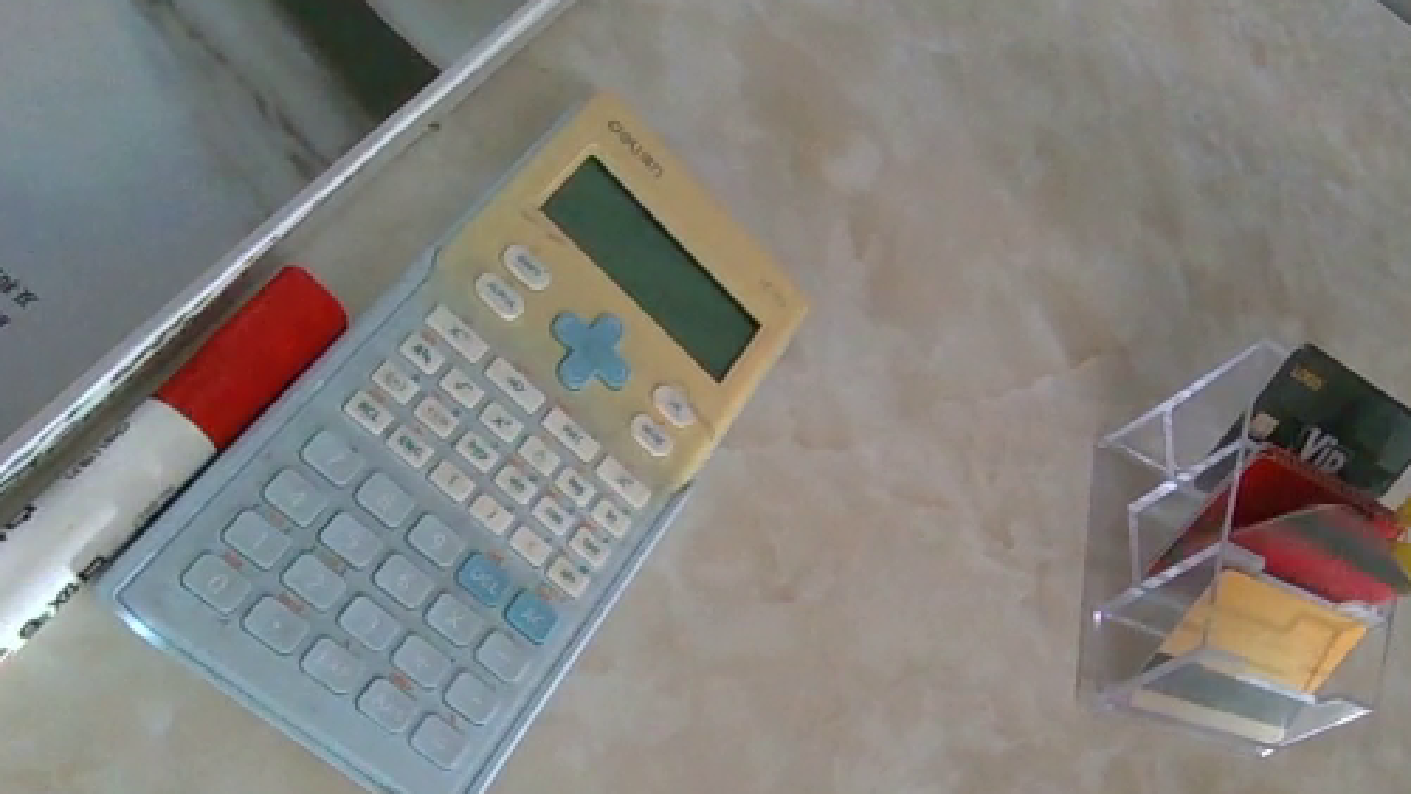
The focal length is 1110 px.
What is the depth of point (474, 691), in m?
0.228
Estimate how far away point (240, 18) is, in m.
0.200
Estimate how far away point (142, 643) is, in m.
0.209
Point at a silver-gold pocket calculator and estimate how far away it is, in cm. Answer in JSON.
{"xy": [460, 496], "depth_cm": 23.2}
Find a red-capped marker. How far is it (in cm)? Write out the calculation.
Pixel: (164, 420)
Edges: (104, 446), (161, 504)
Apparent size = √((161 - 104)² + (504 - 446)²) = 81 px
Actual size ≈ 1.4 cm
Distance from the camera = focal length · actual size / apparent size = 1110 · 1.4 / 81 = 19.2 cm
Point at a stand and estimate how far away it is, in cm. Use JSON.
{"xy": [1249, 581], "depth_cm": 35.1}
